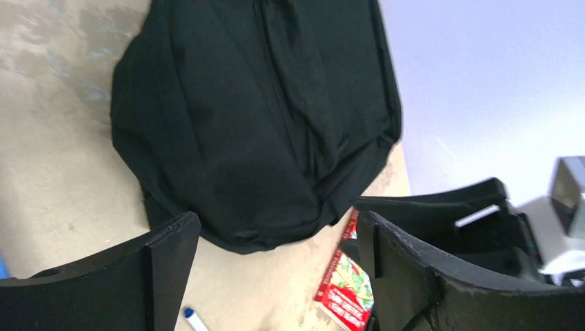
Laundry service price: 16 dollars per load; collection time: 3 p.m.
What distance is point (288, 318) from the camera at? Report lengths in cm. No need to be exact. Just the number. 41
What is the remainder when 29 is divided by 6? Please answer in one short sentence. The remainder is 5.
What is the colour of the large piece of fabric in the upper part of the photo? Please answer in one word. Black
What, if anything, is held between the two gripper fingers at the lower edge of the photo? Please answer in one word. Nothing
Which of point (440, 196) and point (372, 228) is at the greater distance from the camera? point (440, 196)
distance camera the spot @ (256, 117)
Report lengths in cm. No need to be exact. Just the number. 26
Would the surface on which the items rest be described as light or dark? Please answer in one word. Light
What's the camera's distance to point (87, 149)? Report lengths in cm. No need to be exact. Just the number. 24
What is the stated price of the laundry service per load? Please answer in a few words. 16 dollars per load
